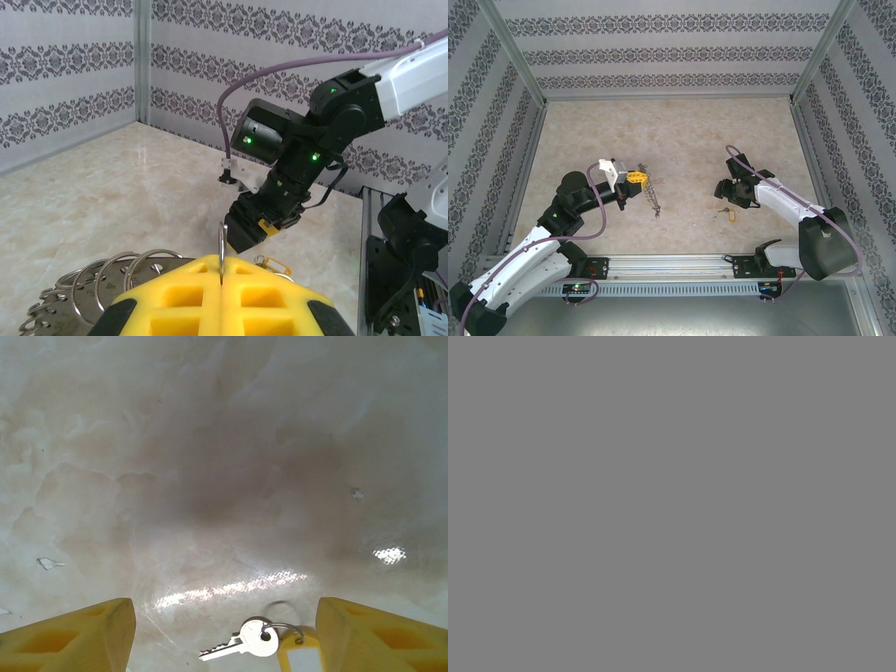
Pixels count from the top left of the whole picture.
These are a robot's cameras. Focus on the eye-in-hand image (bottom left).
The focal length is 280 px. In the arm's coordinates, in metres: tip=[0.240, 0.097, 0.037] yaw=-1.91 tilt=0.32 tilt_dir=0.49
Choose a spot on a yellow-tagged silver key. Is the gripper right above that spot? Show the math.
Yellow-tagged silver key: at (241, 644)
Where the gripper would land: (241, 571)
Error right in the image ≈ 0.001 m
Error up in the image ≈ -0.038 m
Image right, in the arm's axes = (cos(yaw), sin(yaw)) = (cos(-1.91), sin(-1.91)) = (-0.333, -0.943)
Image up, in the arm's axes = (-sin(yaw), cos(yaw)) = (0.943, -0.333)
Move = error right * image right + error up * image up = 0.001 * (-0.333, -0.943) + (-0.038) * (0.943, -0.333) = (-0.036, 0.012) m
Target = tip + move = (0.240, 0.097) + (-0.036, 0.012) = (0.204, 0.109) m
Length of the move = sqrt((-0.036)^2 + 0.012^2) = 0.038 m
Lined up (within 0.02 m)? 0.038 >= 0.02, so no
